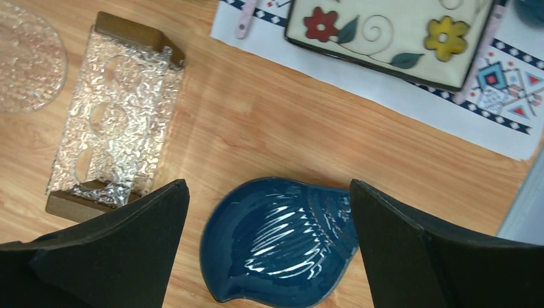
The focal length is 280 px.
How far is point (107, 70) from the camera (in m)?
0.250
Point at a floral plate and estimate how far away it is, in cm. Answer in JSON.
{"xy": [412, 38], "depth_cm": 30.7}
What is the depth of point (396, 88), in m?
0.321
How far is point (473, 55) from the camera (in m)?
0.301
